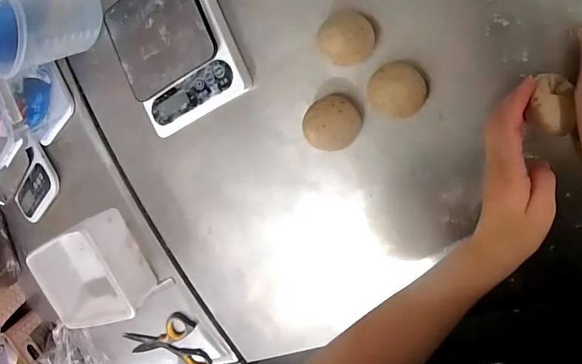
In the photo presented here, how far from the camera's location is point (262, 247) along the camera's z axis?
1.825 feet

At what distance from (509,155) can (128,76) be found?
40.9cm

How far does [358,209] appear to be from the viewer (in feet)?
1.601

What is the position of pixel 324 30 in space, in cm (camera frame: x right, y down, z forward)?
(2.4, -13.5, 39.1)

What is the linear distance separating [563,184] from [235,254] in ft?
1.293

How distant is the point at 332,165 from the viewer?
0.480m

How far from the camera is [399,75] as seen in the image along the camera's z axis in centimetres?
38.0

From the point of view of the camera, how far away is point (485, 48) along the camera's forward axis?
1.245ft

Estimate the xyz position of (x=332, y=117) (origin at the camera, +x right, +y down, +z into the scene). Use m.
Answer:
(0.037, -0.060, 0.418)

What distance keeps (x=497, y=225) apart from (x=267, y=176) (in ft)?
0.882

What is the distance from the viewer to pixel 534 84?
330 mm

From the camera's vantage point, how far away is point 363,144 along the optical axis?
0.456 metres

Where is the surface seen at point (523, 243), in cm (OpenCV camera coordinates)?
(17.9, 4.5, 31.6)

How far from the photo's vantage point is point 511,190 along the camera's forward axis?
31.1cm

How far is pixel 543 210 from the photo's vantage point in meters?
0.311

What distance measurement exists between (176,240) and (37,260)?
0.894 ft
